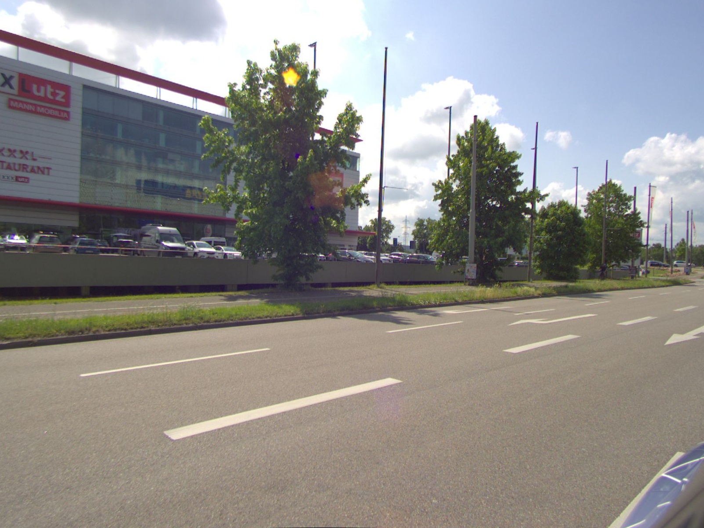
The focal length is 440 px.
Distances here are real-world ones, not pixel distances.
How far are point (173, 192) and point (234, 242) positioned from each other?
59.9m

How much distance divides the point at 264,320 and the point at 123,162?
67312 millimetres

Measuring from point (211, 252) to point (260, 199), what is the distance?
16817mm

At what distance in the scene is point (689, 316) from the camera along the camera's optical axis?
13807 mm

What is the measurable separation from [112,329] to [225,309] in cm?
280

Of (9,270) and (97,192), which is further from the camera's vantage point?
(97,192)

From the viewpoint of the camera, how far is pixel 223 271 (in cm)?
2177

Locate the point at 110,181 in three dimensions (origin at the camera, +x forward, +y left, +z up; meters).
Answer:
(65.06, 37.27, 12.24)

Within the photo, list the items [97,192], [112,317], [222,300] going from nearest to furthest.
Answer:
[112,317], [222,300], [97,192]

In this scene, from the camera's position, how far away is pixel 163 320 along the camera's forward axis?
9256 millimetres

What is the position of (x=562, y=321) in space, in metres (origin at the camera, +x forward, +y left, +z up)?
(11.97, -5.55, -1.46)

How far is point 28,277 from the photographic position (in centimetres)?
1593

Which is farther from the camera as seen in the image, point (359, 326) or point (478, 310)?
point (478, 310)

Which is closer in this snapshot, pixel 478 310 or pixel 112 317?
pixel 112 317

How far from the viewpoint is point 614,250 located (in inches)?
1830

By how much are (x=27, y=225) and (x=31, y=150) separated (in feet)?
32.9

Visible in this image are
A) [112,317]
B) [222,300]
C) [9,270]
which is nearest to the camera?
[112,317]

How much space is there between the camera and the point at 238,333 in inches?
356

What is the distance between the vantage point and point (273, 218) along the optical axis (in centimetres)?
1650

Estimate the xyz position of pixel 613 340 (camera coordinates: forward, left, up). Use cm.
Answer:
(908, -519, -147)

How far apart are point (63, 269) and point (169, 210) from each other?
5893 centimetres

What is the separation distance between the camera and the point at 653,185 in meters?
56.0

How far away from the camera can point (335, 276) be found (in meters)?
27.3
